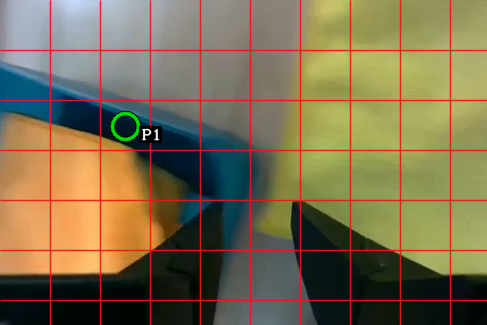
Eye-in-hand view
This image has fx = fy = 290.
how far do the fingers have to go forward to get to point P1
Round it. 9 centimeters.
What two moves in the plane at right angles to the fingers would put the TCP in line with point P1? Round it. Left by 8 centimeters, up by 2 centimeters.
